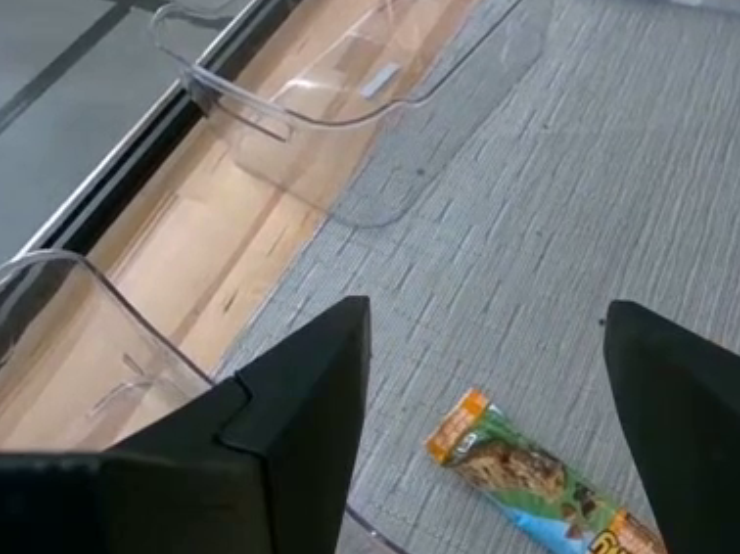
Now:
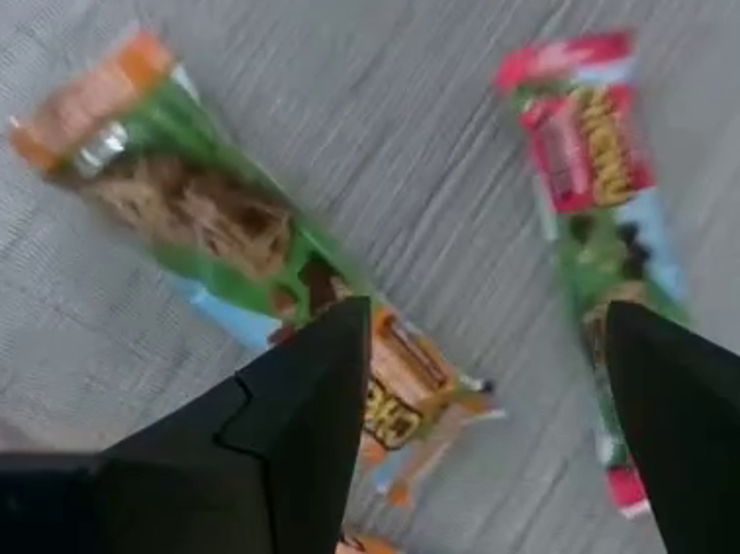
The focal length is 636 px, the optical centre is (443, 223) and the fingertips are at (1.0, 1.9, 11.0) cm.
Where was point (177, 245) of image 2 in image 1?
[508, 488]
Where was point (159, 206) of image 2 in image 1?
[498, 467]
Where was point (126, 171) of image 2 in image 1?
[480, 453]
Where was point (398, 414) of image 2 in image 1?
out of view
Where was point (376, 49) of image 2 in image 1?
[582, 377]
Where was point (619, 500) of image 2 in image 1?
out of view
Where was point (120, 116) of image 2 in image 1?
[472, 429]
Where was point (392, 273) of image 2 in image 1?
[623, 493]
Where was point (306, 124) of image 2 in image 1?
[555, 425]
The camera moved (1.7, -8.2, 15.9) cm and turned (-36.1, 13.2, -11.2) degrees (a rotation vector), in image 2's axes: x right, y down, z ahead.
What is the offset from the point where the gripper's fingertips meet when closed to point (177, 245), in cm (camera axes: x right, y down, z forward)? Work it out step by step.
Match in image 1: (508, 488)
Lens distortion: small
With the camera's turn undone = (508, 488) rotated by (36.1, -13.2, 11.2) degrees = (346, 64)
Disparity in y = 64 - 245 = -181 px
Pixels from centre = 64 - 223 = -159 px
Depth = (focal length * move down - pixels from centre * move ahead) / disparity = (636 * (-8.2) - (-159) * 15.9) / (-181) = (-5215.2 - (-2528.1)) / (-181) = -2687.1 / (-181) = 14.8 cm
Right of the camera = (x - centre x) * depth / focal length = (177 - 443) * 14.8 / 636 = -6.2 cm
Down from the camera = (y - centre y) * depth / focal length = (245 - 223) * 14.8 / 636 = 0.5 cm
Offset = (right, down, depth) - fingertips = (-6.2, 0.5, 14.8) - (1.0, 1.9, 11.0) = (-7.2, -1.4, 3.8) cm
Between the fingers? no
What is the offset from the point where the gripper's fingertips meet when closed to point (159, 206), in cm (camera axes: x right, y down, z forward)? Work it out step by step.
Match in image 1: (498, 467)
Lens distortion: small
With the camera's turn undone = (498, 467) rotated by (36.1, -13.2, 11.2) degrees = (340, 43)
Disparity in x = 340 - 159 = 181 px
Pixels from centre = 340 - 443 = -103 px
Depth = (focal length * move right - pixels from centre * move ahead) / disparity = (636 * 1.7 - (-103) * 15.9) / 181 = (1081.2 - (-1637.7)) / 181 = 2718.9 / 181 = 15.0 cm
Right of the camera = (x - centre x) * depth / focal length = (159 - 443) * 15.0 / 636 = -6.7 cm
Down from the camera = (y - centre y) * depth / focal length = (206 - 223) * 15.0 / 636 = -0.4 cm
Offset = (right, down, depth) - fingertips = (-6.7, -0.4, 15.0) - (1.0, 1.9, 11.0) = (-7.7, -2.3, 4.0) cm
Between the fingers? no
